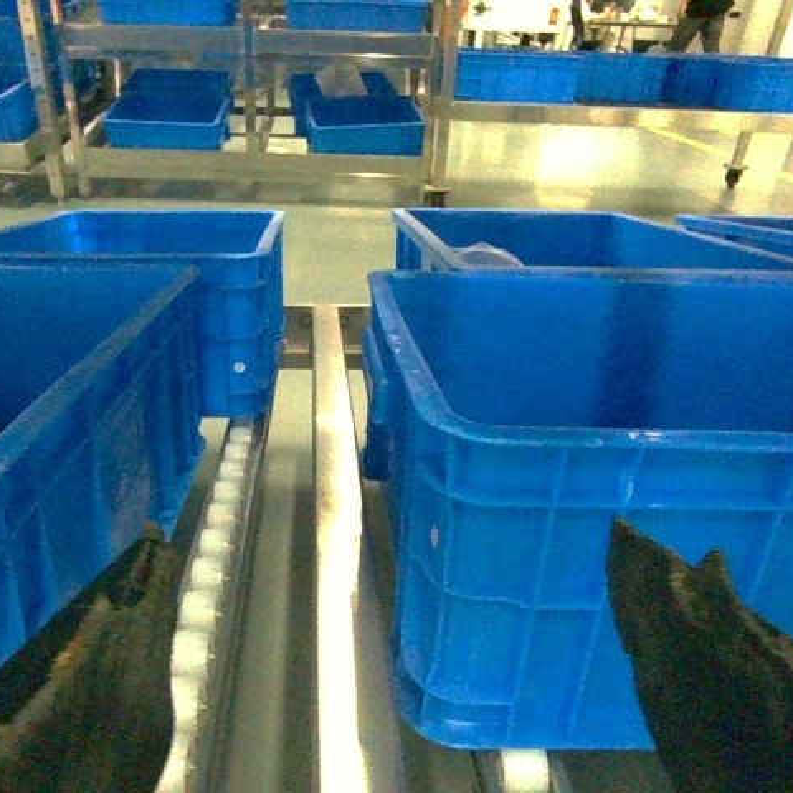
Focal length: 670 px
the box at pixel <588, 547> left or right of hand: Right
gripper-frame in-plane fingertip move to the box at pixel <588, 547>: 90mm right and 109mm down
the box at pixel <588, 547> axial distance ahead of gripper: 122mm
